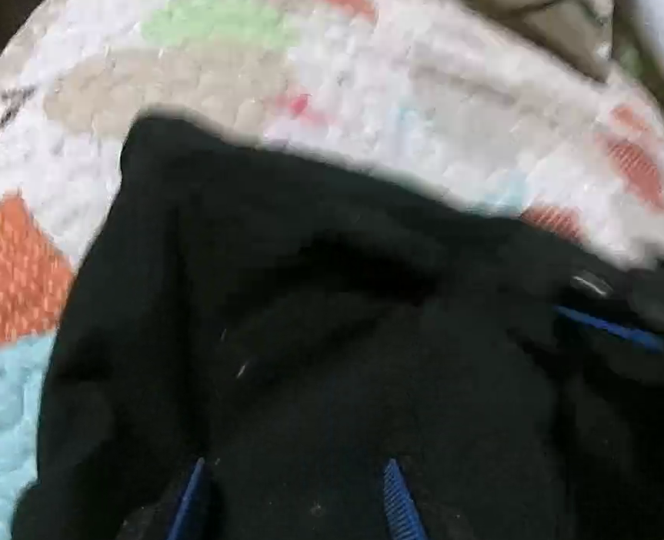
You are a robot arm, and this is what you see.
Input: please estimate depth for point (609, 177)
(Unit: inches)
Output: Around 13.9 in
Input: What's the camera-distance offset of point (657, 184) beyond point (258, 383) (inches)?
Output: Around 9.8 in
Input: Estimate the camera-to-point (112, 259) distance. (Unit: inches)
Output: Around 5.3 in
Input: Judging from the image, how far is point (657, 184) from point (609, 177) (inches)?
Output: Around 3.5 in
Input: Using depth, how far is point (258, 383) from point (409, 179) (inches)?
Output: Around 6.2 in
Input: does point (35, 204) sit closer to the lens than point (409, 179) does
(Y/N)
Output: Y
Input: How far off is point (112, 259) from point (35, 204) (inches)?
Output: Around 2.6 in
